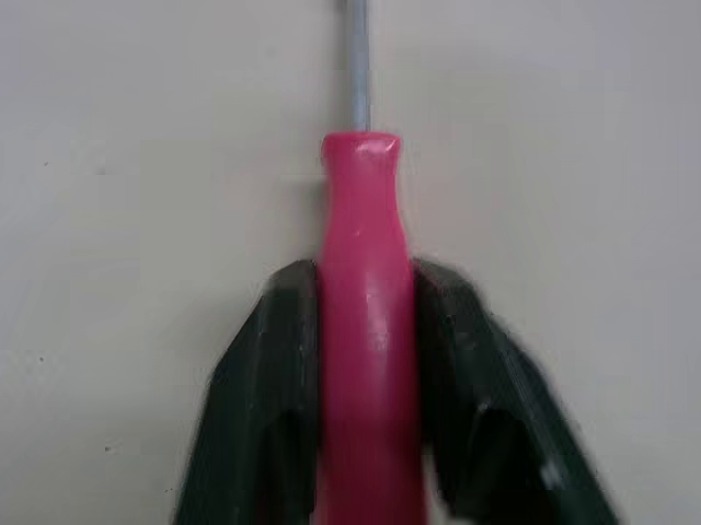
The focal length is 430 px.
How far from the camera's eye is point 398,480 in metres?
0.071

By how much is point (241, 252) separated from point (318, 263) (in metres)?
0.025

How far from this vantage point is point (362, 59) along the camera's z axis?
0.384 feet

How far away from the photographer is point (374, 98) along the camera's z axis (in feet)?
0.383

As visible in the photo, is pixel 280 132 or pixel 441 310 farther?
pixel 280 132

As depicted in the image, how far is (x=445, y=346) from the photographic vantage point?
0.065 metres

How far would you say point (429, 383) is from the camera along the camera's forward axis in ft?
0.241

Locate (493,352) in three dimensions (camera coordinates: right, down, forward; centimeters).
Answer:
(2.1, 1.3, 6.3)

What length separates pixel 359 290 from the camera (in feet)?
0.269

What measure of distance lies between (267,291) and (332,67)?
77 mm

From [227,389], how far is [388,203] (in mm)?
51

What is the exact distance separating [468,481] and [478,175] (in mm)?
73

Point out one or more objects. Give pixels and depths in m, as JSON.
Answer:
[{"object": "handle", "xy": [365, 328], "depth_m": 0.078}]

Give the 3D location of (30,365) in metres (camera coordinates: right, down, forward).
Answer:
(-0.079, 0.026, 0.105)

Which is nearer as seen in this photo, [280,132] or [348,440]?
[348,440]

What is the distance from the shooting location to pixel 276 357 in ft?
0.207

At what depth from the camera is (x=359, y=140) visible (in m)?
0.096
